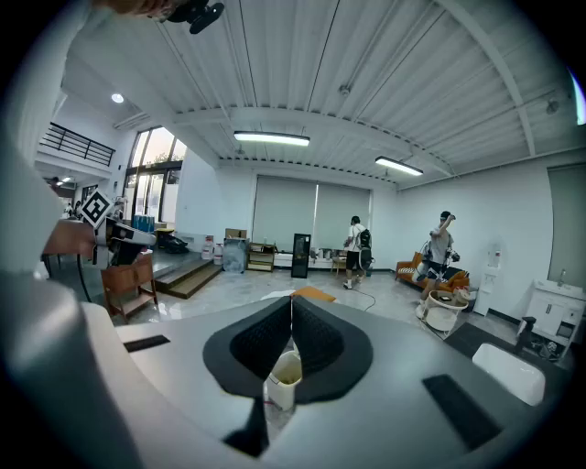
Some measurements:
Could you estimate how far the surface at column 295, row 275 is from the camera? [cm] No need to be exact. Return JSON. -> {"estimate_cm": 322}
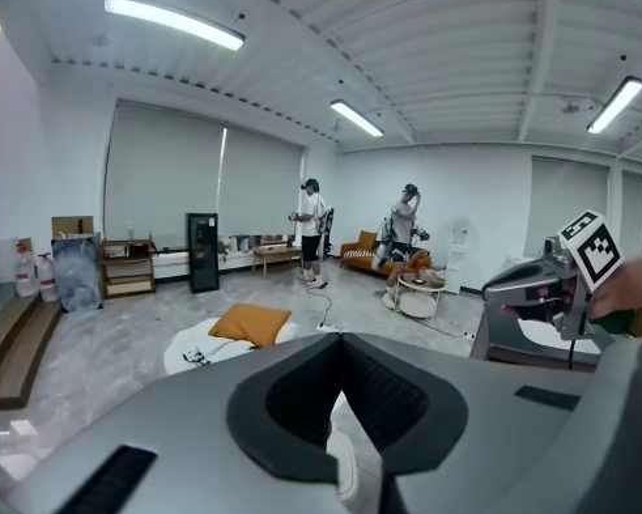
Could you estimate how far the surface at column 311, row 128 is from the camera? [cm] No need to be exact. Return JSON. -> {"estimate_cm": 371}
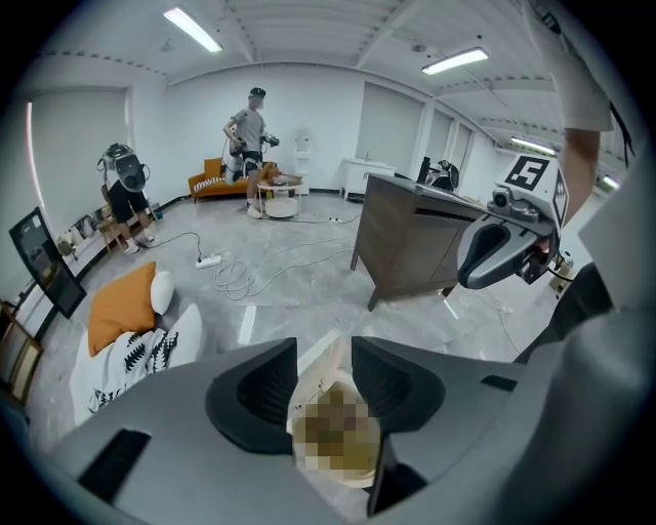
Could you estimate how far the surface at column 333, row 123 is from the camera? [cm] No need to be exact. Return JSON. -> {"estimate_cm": 245}
